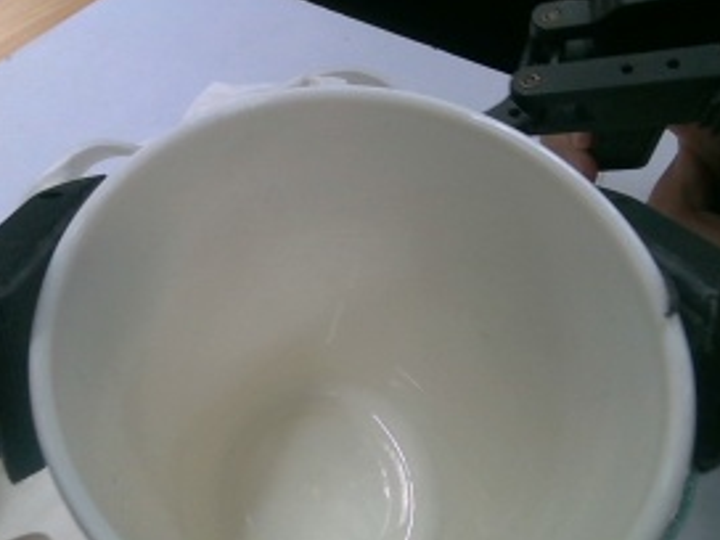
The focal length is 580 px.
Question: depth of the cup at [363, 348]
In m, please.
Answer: Roughly 0.12 metres.

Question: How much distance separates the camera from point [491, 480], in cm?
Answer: Its depth is about 10 centimetres.

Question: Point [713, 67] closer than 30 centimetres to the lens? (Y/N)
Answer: Y

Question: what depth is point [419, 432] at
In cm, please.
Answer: Roughly 12 centimetres.

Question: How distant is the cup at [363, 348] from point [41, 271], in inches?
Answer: It comes to 3 inches.

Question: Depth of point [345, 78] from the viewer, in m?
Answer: 0.42 metres from the camera.

